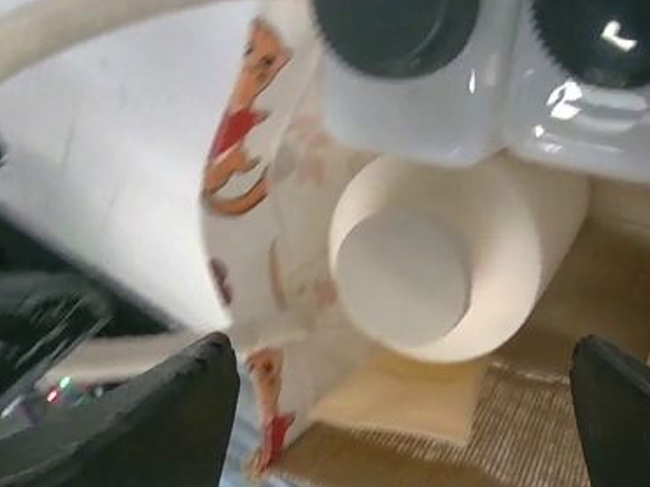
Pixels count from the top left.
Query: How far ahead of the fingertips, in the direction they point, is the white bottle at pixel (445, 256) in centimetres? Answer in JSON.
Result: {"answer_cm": 3.7}
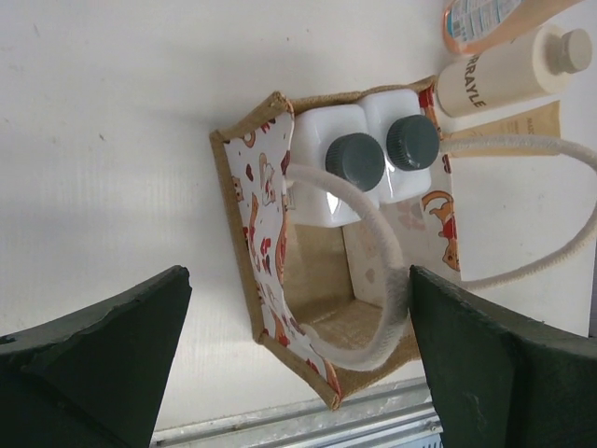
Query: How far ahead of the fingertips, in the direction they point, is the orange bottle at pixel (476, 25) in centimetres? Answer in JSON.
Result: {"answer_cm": 37.9}
